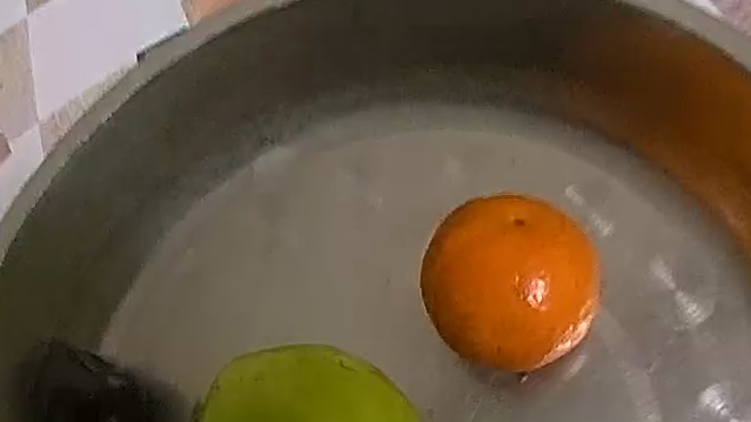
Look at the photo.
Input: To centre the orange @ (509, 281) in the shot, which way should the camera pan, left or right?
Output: right
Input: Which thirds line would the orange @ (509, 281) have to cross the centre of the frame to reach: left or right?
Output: left
